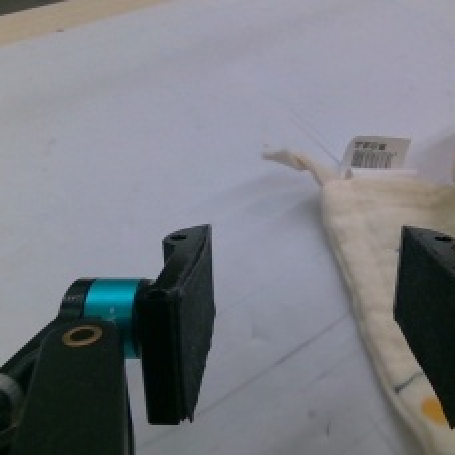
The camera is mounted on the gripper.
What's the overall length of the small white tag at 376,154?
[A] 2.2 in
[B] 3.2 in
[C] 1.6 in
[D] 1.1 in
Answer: [D] 1.1 in
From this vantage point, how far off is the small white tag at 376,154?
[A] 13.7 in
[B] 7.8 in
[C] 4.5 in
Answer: [B] 7.8 in
